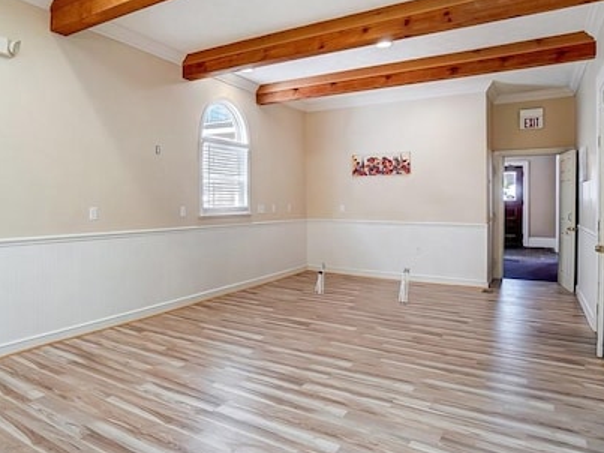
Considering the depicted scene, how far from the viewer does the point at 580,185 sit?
639 cm

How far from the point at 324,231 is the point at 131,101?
14.4 feet

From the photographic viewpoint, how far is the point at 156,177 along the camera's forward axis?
4.77 m

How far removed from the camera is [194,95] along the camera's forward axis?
5.33 m

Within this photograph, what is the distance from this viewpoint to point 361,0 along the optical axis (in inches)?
152

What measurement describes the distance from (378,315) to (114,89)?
3.72 metres

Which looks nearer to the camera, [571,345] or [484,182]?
[571,345]

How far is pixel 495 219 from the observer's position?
7.66 meters

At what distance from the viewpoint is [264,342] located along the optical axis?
3.98 m

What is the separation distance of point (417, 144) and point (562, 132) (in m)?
2.10

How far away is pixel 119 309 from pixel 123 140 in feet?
5.79

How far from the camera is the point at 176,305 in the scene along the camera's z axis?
16.6 ft

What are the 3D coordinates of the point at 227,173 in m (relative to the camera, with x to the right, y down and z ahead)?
(-1.07, -0.75, 6.03)

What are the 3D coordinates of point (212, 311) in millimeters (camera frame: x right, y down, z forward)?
(-1069, 984, 5030)

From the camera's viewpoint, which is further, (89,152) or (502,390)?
(89,152)

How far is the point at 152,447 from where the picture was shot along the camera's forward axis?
221 centimetres

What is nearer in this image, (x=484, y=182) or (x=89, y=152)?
(x=89, y=152)

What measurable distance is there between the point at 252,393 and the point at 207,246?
296 centimetres

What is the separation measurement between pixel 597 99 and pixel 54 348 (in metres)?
5.45

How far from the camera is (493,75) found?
21.0ft

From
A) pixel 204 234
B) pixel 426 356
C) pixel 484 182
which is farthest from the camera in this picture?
pixel 484 182

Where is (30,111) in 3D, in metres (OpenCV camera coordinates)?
(-2.32, -0.98, 3.42)

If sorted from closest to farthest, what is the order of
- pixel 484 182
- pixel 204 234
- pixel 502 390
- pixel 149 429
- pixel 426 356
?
1. pixel 149 429
2. pixel 502 390
3. pixel 426 356
4. pixel 204 234
5. pixel 484 182
